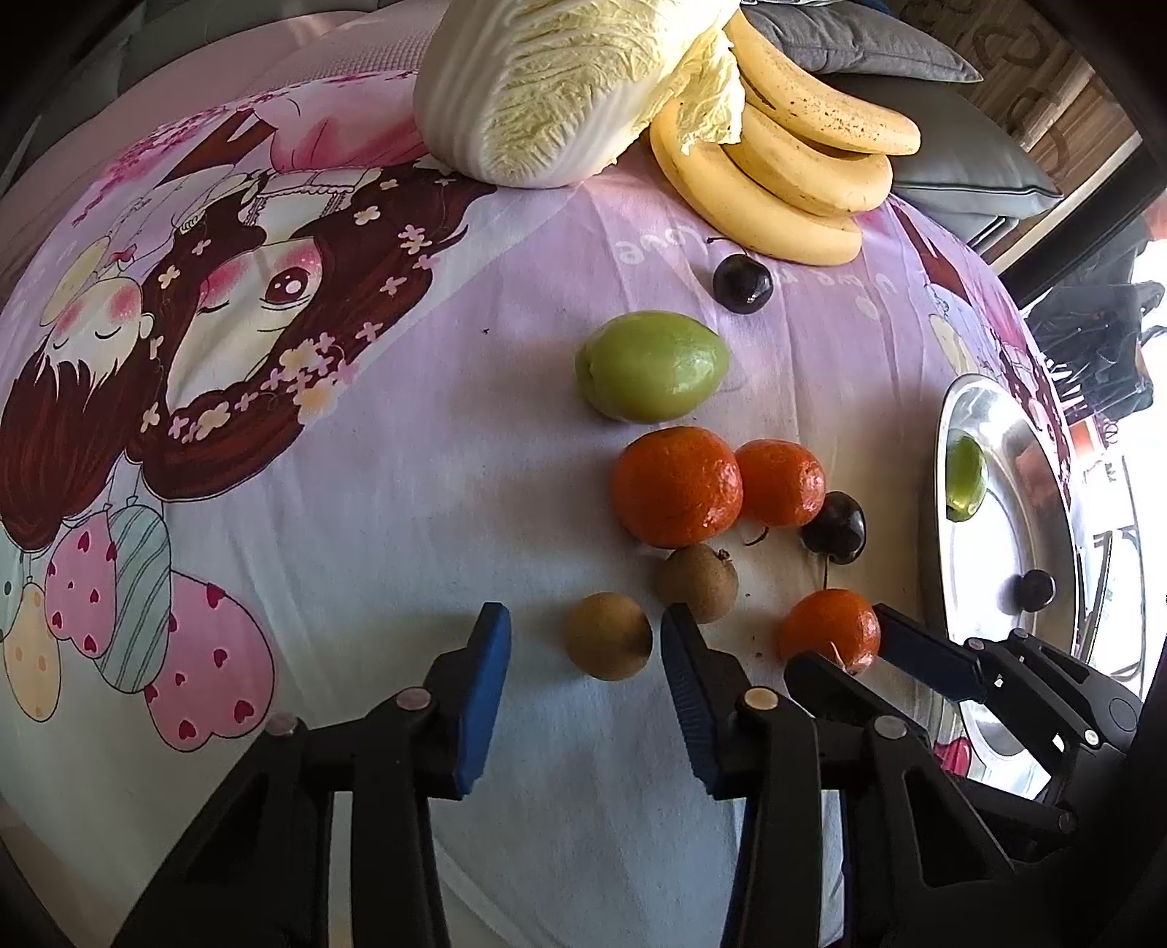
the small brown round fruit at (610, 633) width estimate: 2.5 centimeters
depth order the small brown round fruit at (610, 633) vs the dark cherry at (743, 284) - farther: the dark cherry
